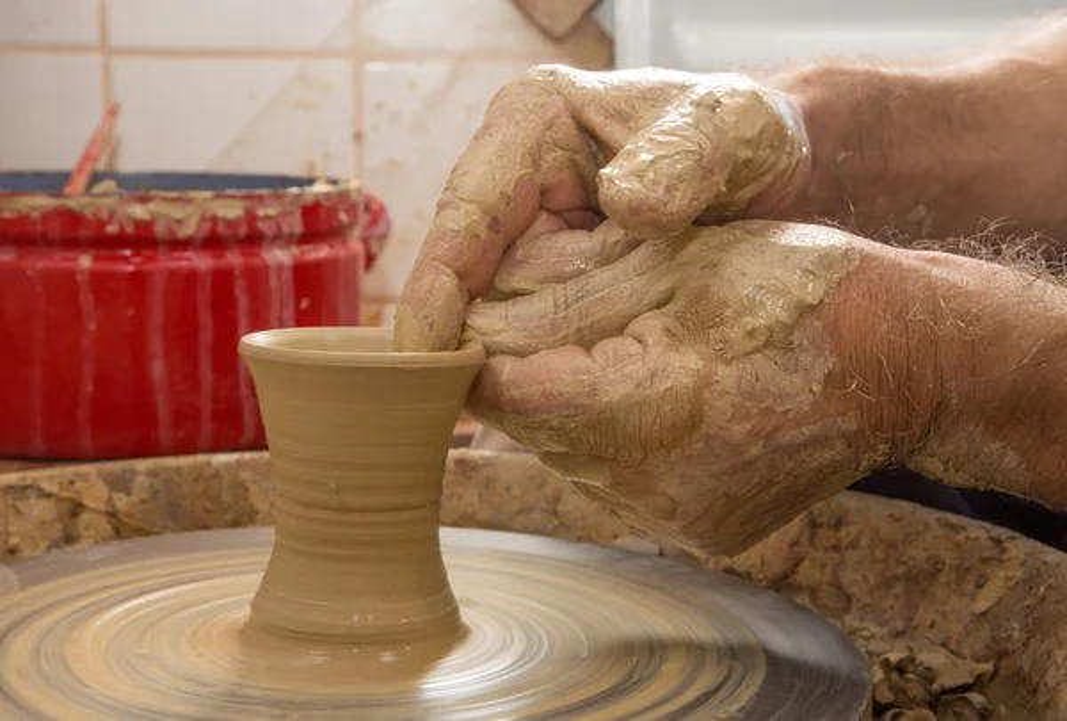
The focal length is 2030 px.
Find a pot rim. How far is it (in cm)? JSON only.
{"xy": [342, 355], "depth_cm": 62.9}
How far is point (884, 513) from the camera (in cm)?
80.6
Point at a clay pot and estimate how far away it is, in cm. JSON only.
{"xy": [358, 481], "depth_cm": 65.1}
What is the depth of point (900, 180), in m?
0.94
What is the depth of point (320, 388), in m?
0.64
